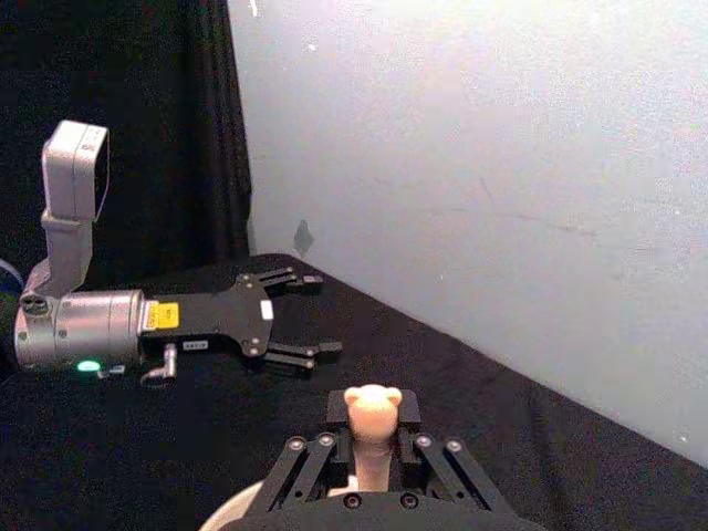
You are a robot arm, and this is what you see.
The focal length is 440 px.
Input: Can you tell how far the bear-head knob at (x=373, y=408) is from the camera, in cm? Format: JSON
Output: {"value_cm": 14.5}
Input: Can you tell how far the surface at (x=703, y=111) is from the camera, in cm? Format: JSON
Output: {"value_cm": 32.7}
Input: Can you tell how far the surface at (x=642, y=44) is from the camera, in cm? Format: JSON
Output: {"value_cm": 34.7}
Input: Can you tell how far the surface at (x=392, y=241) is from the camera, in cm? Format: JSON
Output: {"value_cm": 63.5}
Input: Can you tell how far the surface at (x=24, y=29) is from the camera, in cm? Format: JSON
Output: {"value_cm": 71.3}
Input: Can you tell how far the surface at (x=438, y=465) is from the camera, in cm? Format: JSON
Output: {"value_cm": 12.4}
